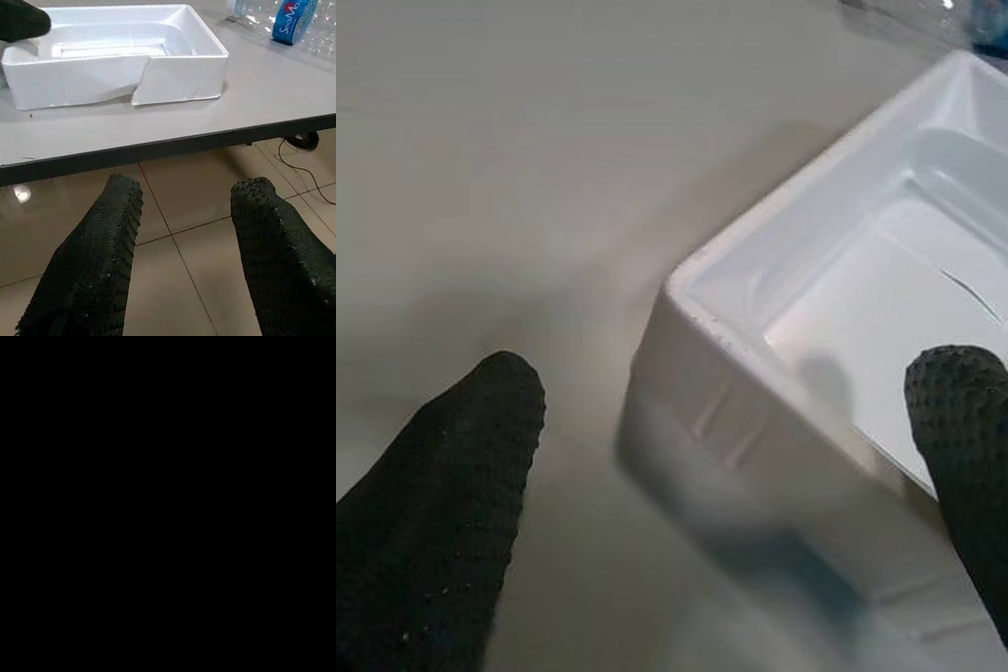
Input: What's the camera depth reading for the bottle at x=306, y=24? A rough figure will do.
Output: 293 mm from the camera.
Input: What's the camera depth reading for point x=92, y=92? A rough figure will do.
Output: 198 mm from the camera.
Input: What's the camera depth reading for point x=247, y=20? A rough figure will do.
Output: 323 mm from the camera.
Input: What's the camera depth reading for the tray at x=118, y=56? A rough figure will do.
Output: 185 mm from the camera.
